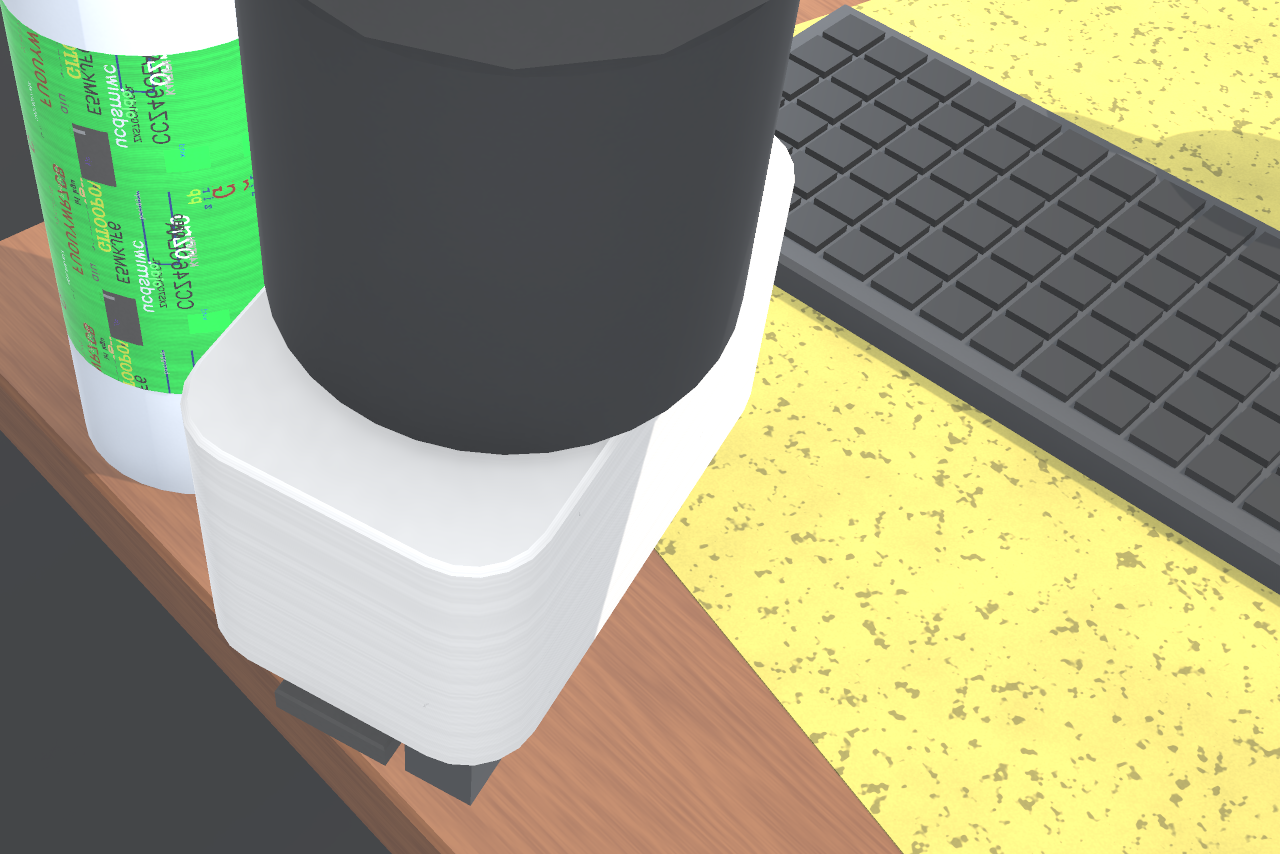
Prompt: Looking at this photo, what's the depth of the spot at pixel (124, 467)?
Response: The spot at pixel (124, 467) appears at a camera distance of 580 millimetres.

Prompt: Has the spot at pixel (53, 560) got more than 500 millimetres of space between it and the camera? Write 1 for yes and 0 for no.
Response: 1

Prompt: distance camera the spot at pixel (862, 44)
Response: The range from the camera to the spot at pixel (862, 44) is 722 millimetres.

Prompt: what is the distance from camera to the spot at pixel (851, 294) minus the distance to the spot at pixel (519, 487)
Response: The front-to-back separation from the spot at pixel (519, 487) back to the spot at pixel (851, 294) is 351 millimetres.

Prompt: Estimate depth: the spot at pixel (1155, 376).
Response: The depth at the spot at pixel (1155, 376) is 608 millimetres.

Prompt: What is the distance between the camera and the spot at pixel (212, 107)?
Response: The camera sees the spot at pixel (212, 107) at a depth of 488 millimetres.

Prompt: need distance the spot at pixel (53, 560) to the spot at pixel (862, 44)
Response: The straight-line distance between the spot at pixel (53, 560) and the spot at pixel (862, 44) is 414 millimetres.

